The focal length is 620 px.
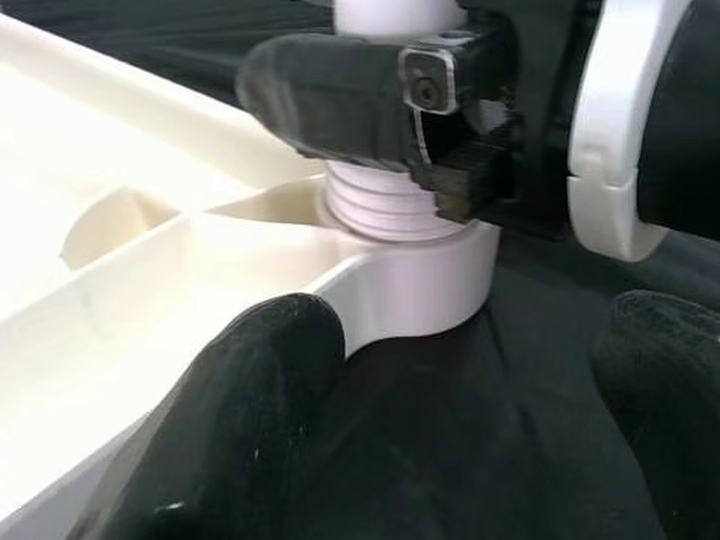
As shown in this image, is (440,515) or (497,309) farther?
(497,309)

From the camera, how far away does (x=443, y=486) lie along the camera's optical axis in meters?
0.144

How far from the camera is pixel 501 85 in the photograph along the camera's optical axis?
10.7cm

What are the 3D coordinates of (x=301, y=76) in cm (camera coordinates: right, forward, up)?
(-1.1, 12.4, 3.8)

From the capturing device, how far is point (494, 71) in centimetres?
10.4

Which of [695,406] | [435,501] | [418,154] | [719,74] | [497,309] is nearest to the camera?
[695,406]

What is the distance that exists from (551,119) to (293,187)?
100mm

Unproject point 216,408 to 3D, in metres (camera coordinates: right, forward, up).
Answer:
(-0.015, 0.066, -0.015)

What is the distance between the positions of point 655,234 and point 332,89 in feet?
0.219

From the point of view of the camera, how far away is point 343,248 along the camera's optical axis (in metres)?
0.166

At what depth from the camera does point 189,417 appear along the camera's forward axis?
0.215ft

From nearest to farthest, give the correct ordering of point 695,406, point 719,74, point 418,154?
point 695,406
point 719,74
point 418,154

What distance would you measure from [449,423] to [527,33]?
0.320 feet

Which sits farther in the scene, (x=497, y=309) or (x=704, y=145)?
(x=497, y=309)

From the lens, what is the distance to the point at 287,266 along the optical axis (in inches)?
6.89

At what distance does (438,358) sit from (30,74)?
9.04 inches

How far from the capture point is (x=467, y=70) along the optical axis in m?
0.099

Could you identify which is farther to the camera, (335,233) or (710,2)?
(335,233)

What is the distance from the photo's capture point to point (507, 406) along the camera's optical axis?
0.161m

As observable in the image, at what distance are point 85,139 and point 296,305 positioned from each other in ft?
0.622

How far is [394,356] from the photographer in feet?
0.586

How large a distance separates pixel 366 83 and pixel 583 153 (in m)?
0.041

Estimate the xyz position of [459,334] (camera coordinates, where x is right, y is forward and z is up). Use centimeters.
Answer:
(3.0, 18.4, -1.9)
